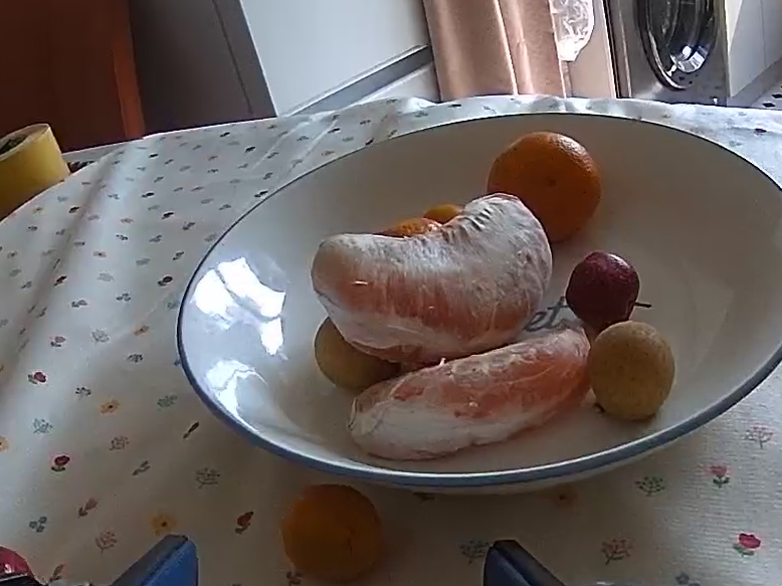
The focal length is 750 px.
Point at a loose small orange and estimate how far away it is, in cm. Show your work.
Pixel: (333, 533)
Edges: (280, 534), (383, 534)
Apparent size = 383 - 280 = 103 px
Actual size ≈ 2.6 cm
Distance = focal length * actual size / apparent size = 750 * 2.6 / 103 = 18.9 cm
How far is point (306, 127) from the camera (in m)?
0.475
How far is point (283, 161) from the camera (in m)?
0.436
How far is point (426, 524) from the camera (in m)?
0.201
